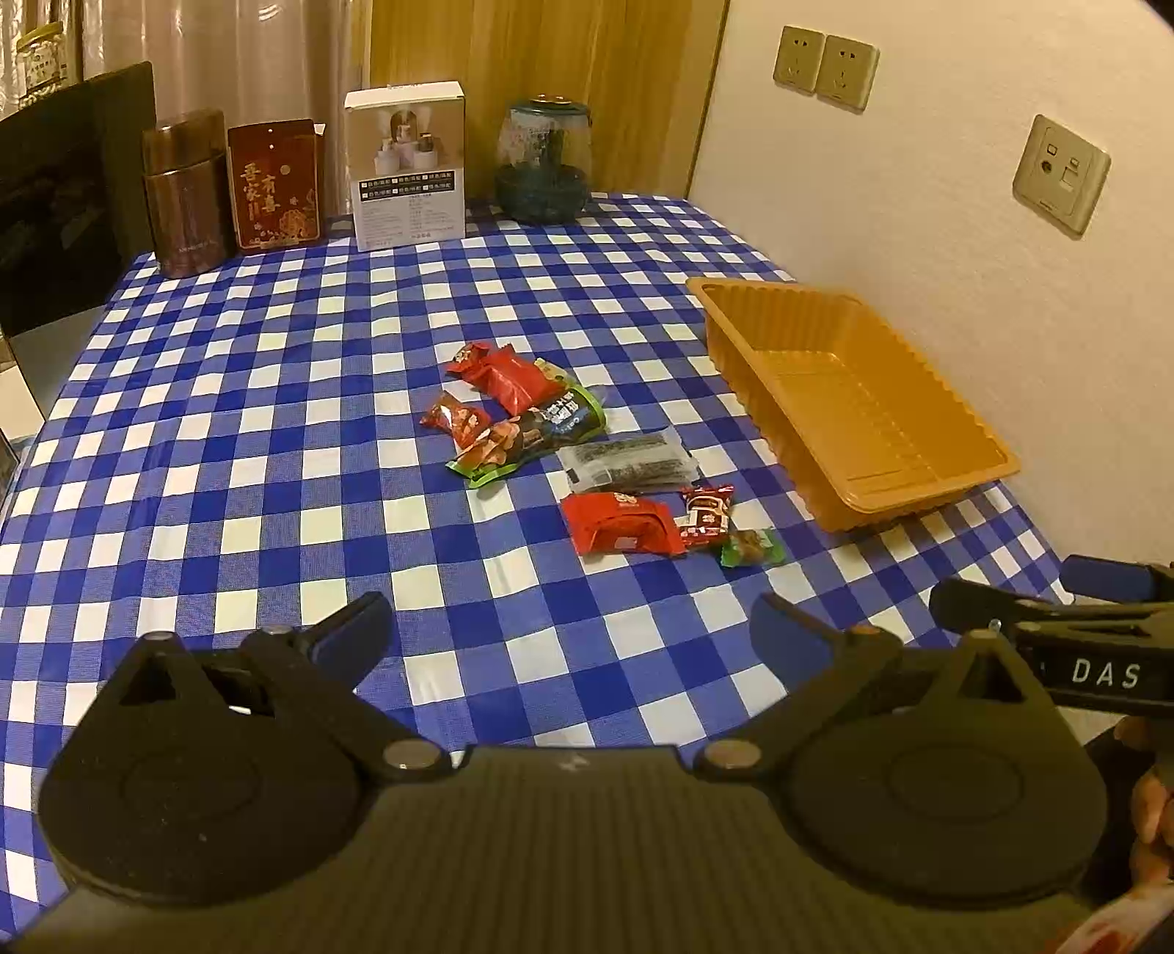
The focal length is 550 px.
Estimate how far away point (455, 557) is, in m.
0.316
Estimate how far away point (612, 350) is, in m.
0.483
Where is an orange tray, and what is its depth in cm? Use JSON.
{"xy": [874, 439], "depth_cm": 43.6}
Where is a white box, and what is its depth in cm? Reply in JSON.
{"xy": [405, 133], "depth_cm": 50.1}
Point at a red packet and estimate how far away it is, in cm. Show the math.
Location: (605, 521)
Edge pixels: (568, 523), (675, 524)
Size in pixels = sqrt((675 - 568)^2 + (524 - 523)^2) = 107 px
Actual size ≈ 6.7 cm
Depth = focal length * actual size / size in pixels = 550 * 6.7 / 107 = 34.4 cm
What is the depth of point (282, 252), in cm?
56.9
